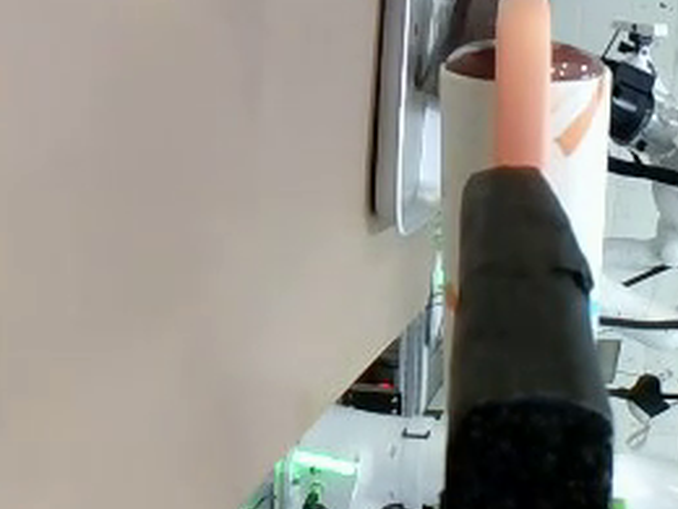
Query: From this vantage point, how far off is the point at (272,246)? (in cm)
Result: Around 63.3 centimetres.
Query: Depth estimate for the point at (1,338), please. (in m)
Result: Roughly 0.336 metres from the viewpoint.
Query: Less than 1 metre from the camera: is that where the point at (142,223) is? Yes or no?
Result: yes
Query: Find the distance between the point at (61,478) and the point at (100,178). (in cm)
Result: Just about 12.7 centimetres.
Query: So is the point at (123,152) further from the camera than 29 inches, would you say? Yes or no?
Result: no
